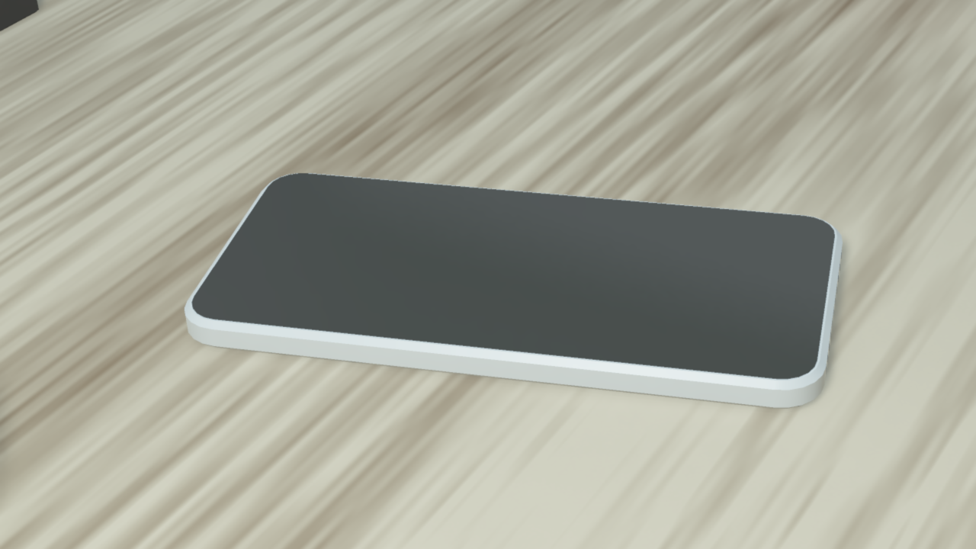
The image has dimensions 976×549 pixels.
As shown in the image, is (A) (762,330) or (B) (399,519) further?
(A) (762,330)

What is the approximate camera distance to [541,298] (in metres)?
0.42

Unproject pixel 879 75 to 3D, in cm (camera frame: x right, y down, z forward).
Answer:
(12.0, -6.1, 53.3)

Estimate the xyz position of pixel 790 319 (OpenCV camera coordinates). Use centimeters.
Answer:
(7.1, 1.1, 41.2)

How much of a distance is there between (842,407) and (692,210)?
0.08 meters

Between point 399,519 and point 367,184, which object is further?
point 367,184

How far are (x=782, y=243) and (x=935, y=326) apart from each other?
0.04 metres

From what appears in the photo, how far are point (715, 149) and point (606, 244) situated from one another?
0.07 metres

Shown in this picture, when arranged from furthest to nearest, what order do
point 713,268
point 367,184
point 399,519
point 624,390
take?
point 367,184 → point 713,268 → point 624,390 → point 399,519

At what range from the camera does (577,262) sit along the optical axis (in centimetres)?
43.7

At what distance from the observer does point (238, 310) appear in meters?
0.42

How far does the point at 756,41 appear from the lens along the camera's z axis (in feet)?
1.82

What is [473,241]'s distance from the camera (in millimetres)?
447

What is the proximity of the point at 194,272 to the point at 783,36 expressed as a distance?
21.3cm

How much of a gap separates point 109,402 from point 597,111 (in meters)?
0.18

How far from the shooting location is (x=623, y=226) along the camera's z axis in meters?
0.45

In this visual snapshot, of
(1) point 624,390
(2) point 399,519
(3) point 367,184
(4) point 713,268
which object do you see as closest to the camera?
(2) point 399,519

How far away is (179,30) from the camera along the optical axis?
0.58 m

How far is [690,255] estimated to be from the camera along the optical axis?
437 millimetres

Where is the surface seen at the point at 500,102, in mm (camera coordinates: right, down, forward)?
(4, -52, 528)

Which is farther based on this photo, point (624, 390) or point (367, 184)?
point (367, 184)

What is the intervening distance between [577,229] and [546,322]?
0.139 ft

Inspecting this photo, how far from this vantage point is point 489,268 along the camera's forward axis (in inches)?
17.17
